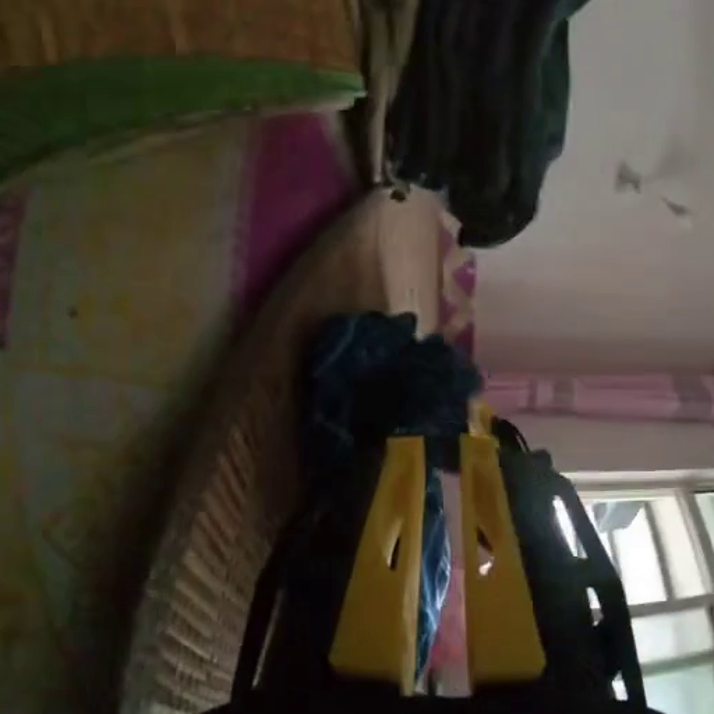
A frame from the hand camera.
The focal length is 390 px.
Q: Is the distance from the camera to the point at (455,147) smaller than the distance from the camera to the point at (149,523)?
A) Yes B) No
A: B
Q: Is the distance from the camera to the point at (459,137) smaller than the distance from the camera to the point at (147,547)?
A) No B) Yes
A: A
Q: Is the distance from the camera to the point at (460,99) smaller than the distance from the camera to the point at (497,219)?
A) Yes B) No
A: A
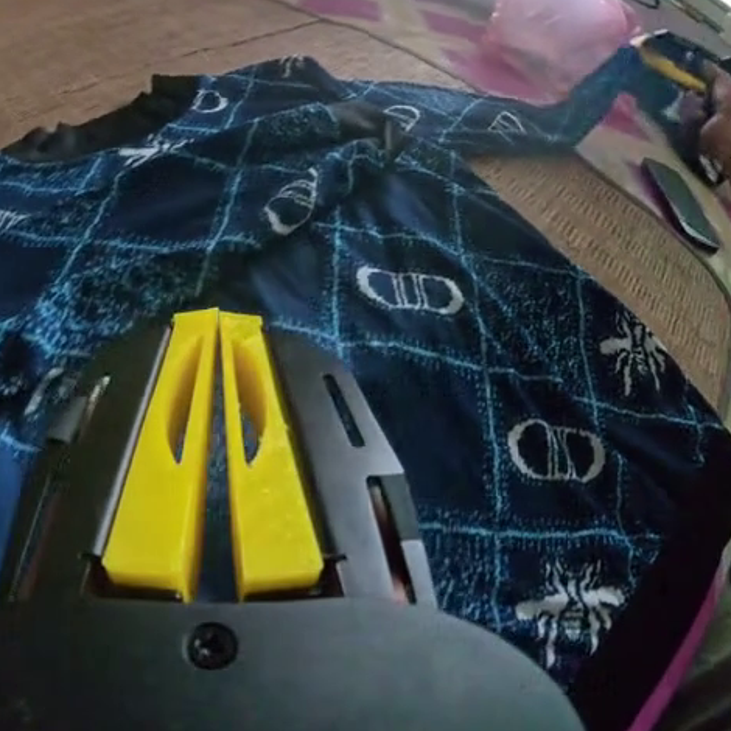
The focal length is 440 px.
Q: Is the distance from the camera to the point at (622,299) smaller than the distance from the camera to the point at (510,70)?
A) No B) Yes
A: B
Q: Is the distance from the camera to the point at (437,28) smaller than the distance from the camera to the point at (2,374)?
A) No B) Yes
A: A
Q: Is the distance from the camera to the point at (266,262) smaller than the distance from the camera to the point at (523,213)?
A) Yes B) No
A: A
